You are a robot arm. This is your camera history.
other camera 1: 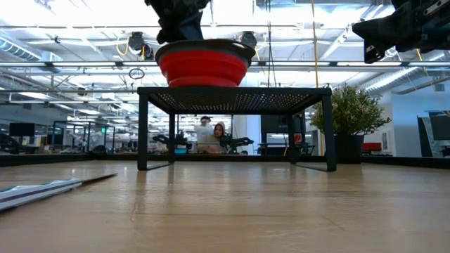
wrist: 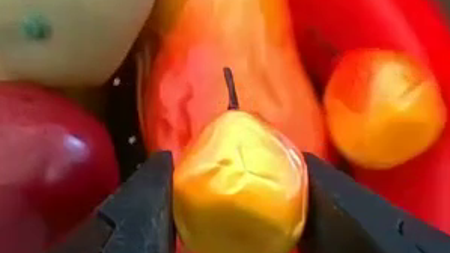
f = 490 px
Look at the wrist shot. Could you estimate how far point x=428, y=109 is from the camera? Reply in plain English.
That's 120 millimetres.
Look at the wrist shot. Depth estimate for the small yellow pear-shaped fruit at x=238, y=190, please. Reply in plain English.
The depth is 84 millimetres.
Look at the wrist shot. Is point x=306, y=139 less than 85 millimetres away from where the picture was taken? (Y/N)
N
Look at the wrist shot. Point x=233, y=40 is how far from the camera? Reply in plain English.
Somewhere near 125 millimetres.
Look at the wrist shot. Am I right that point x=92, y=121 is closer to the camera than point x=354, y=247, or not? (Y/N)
N
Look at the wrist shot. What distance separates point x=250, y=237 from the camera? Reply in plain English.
87 millimetres, roughly.
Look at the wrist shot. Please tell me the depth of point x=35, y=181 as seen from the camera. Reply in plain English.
92 millimetres from the camera.
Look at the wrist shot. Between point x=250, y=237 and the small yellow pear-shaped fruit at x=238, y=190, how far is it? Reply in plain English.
Somewhere around 9 millimetres.
